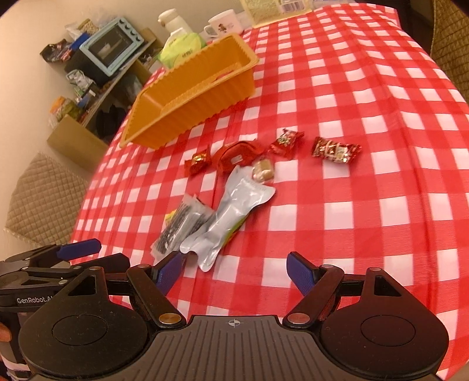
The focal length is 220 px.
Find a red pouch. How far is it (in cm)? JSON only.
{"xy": [232, 155], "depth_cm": 25.6}
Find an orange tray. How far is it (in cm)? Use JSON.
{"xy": [210, 66], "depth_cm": 41.8}
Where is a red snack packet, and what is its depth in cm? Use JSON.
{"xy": [284, 146], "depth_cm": 24.2}
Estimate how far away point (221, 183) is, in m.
0.28
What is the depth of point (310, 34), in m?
0.36
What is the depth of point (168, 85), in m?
0.44
